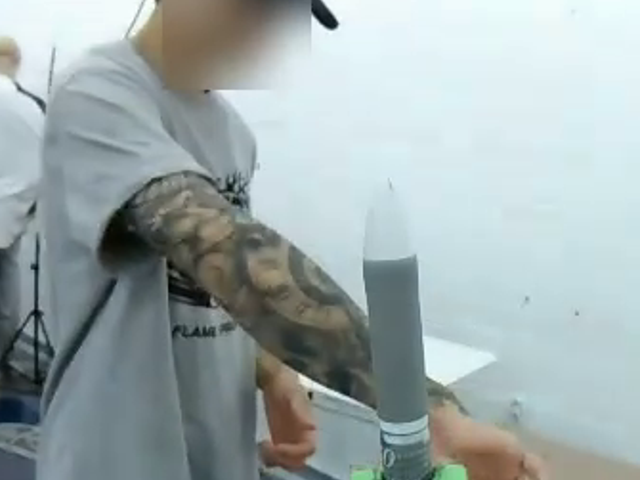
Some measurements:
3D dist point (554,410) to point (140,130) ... 183 centimetres.
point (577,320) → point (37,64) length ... 301 centimetres.
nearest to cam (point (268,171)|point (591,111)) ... Point (591,111).
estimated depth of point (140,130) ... 68 centimetres.
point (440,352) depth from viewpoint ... 163 centimetres.
